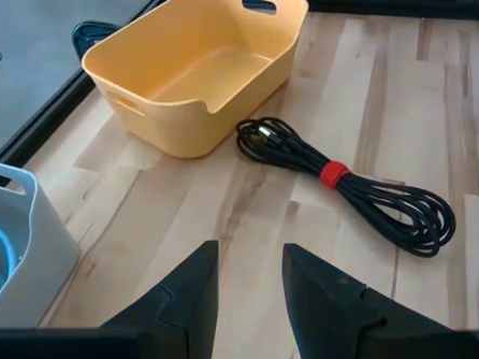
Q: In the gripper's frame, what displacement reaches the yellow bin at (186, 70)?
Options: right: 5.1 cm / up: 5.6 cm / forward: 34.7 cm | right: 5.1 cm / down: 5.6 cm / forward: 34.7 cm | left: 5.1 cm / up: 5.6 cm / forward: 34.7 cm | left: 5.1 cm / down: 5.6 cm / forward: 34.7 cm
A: left: 5.1 cm / up: 5.6 cm / forward: 34.7 cm
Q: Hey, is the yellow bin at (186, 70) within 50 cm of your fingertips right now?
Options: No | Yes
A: Yes
